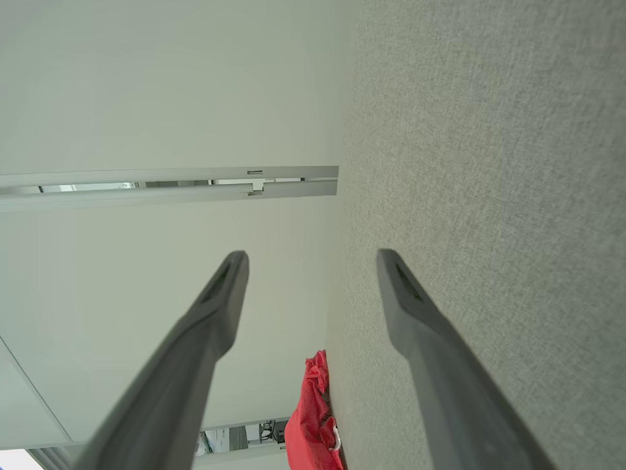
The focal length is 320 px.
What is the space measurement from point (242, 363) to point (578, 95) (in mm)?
1131

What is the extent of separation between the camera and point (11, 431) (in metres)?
1.123

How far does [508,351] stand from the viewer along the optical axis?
15.9cm

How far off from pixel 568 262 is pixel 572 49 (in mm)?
79

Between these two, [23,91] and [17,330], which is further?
[17,330]

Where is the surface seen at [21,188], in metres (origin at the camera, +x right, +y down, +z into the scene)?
(-0.662, -0.105, 0.691)

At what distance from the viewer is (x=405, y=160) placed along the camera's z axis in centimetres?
23.9

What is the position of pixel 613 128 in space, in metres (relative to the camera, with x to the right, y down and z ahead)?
(0.099, -0.035, 0.106)

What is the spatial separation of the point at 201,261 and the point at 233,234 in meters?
0.121

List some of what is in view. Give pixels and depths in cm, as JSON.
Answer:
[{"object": "garment", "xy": [310, 424], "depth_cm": 54.7}]

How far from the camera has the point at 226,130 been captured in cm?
70.1

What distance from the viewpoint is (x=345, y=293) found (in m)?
0.414

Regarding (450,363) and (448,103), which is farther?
(448,103)

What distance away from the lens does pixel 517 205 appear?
146 millimetres

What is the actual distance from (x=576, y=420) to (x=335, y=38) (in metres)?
0.697

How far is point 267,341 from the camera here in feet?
3.437

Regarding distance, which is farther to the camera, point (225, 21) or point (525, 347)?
point (225, 21)

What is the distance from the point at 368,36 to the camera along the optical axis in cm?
30.0
